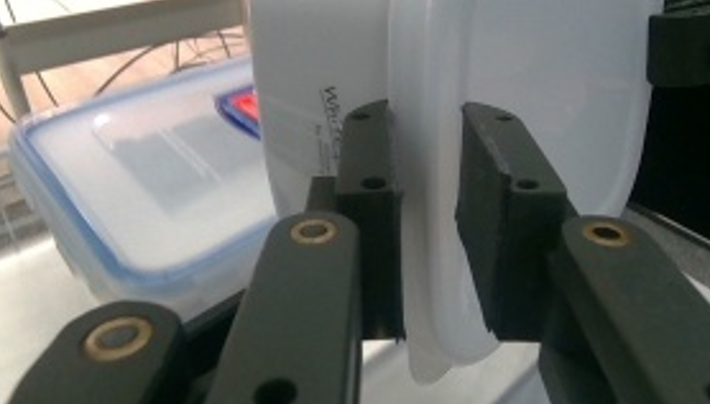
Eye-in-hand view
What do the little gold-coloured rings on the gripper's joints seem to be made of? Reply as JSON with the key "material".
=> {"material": "metal, possibly brass"}
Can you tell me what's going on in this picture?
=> A dark two-jawed gripper is positioned around the edge of a whitish tub, with another container resting on a pale surface behind it on the left.
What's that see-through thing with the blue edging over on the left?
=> It looks like a food storage container with a clip-on lid.
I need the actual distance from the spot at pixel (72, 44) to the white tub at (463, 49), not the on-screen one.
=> 167.0 cm
